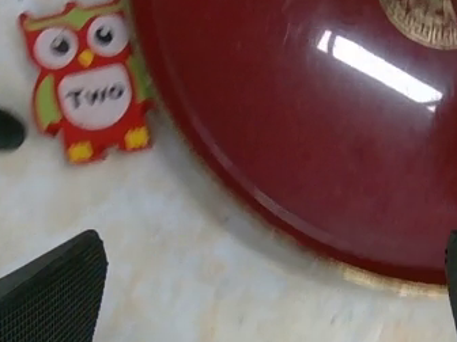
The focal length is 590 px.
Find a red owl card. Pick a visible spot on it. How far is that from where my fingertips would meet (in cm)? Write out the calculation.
Where the fingertips would meet: pixel (274, 246), depth ~ 14.9 cm
Red owl card: pixel (90, 101), depth ~ 25.4 cm
Ahead = object depth - fingertip depth = 25.4 - 14.9 = 10.5 cm
Right of the fingertips ~ -8.0 cm
Down from the fingertips ~ -4.9 cm
Total distance = sqrt(ahead**2 + right**2 + down**2) = sqrt(10.5**2 + (-8.0)**2 + (-4.9)**2) = 14.1 cm
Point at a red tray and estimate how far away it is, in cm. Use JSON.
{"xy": [347, 34], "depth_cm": 28.1}
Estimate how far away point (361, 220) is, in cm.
27.8
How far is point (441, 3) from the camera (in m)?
0.284
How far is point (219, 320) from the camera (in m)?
0.274
